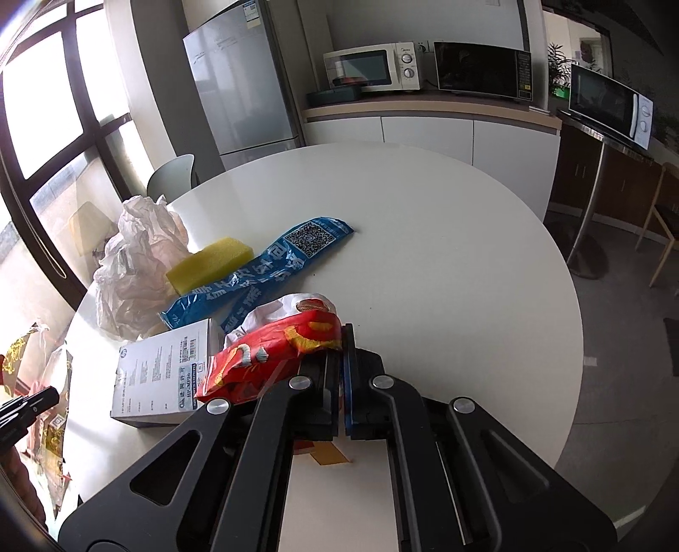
What's the distance from my viewpoint to the yellow sponge @ (209,263)?
24.5 centimetres.
How much distance separates the camera from the blue wrapper @ (258,276)?
23.5 centimetres.
What's the depth to the fridge @ (242,85)?
93.1 centimetres.
Which is nearest the camera out of the crumpled red snack bag @ (271,356) and point (251,79)?
The crumpled red snack bag @ (271,356).
Which sits in front relative to the camera, the crumpled white plastic bag @ (135,271) or point (226,153)?
The crumpled white plastic bag @ (135,271).
Point (295,116) — depth?
105.0 centimetres.
How far is it from the crumpled red snack bag @ (271,356) over to point (226,153)?
142.6 centimetres.
How much distance separates the camera from point (534,265)?
20.3 centimetres.
